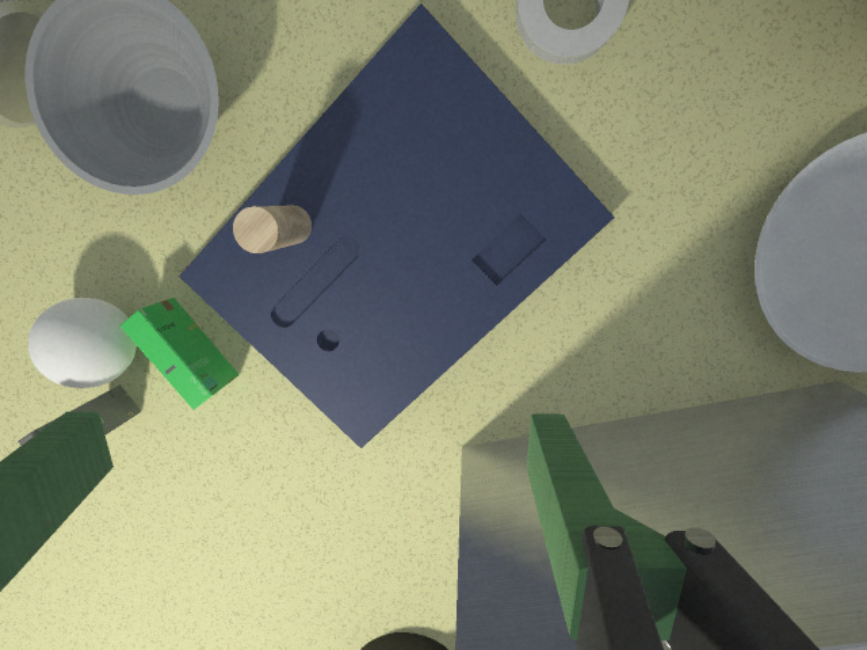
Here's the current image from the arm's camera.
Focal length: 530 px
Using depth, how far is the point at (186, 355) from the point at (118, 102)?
16 cm
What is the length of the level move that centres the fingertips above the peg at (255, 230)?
8 cm
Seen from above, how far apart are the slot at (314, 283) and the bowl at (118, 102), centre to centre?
14 cm
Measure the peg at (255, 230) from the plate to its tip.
6 cm
